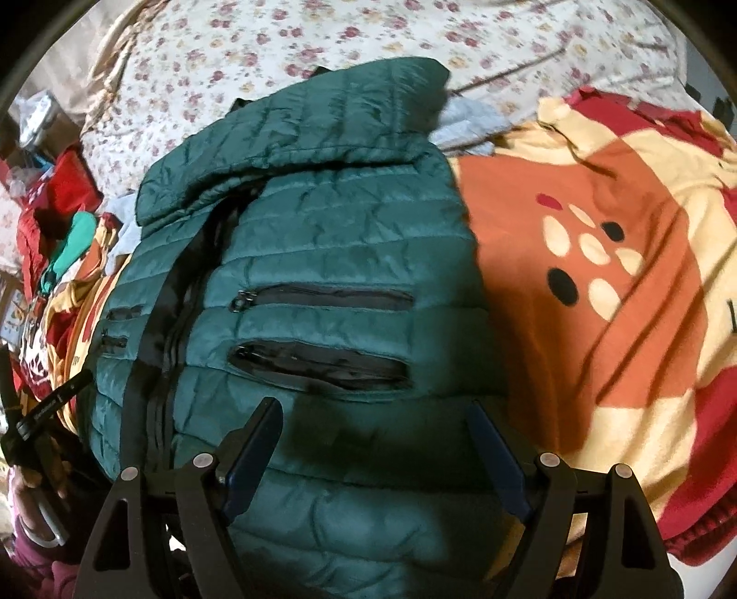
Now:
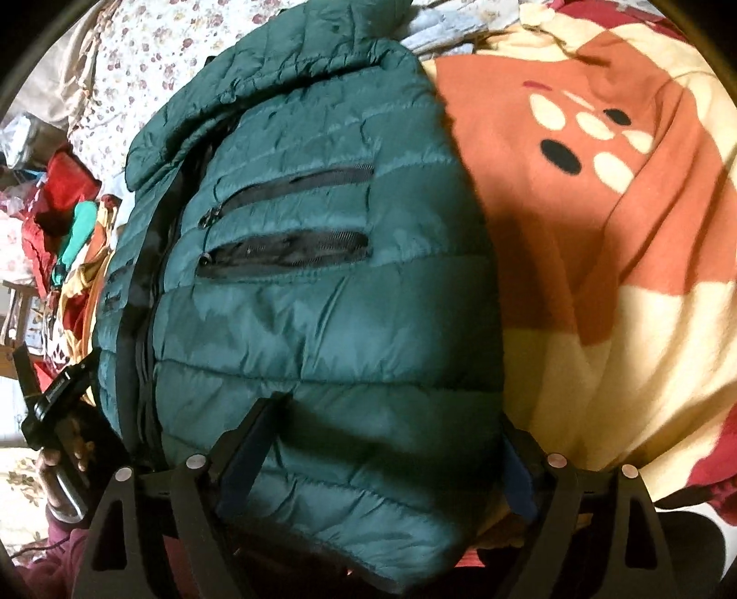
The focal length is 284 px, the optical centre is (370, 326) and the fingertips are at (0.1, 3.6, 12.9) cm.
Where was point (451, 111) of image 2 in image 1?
[476, 233]
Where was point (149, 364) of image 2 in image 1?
[166, 432]
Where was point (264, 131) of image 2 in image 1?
[297, 214]
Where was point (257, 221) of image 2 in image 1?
[301, 327]
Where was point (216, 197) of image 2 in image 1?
[248, 279]
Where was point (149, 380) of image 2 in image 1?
[164, 447]
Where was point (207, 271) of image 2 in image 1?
[245, 365]
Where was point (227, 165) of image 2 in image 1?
[259, 243]
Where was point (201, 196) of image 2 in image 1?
[229, 270]
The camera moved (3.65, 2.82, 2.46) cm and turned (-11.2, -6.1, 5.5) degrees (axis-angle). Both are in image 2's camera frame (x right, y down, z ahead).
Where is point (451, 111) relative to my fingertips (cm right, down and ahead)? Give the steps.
Match in image 1: (476, 233)
Lens distortion: too large to triangulate
Estimated depth ~ 14.4 cm
Right of the camera ~ 5.4 cm
Down from the camera ~ -14.3 cm
From the fingertips = (right, down, depth) - fingertips = (5.4, -14.3, 14.4) - (0.1, 3.6, 12.9) = (5.3, -17.9, 1.5) cm
If I closed now, would that point be between the fingertips? no
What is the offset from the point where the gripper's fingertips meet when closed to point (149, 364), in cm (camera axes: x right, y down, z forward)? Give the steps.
Match in image 1: (166, 432)
Lens distortion: too large to triangulate
Estimated depth ~ 15.5 cm
Right of the camera ~ -15.7 cm
Down from the camera ~ 2.7 cm
From the fingertips = (right, down, depth) - fingertips = (-15.7, 2.7, 15.5) - (0.1, 3.6, 12.9) = (-15.8, -0.9, 2.6) cm
If I closed now, would that point be between the fingertips? no
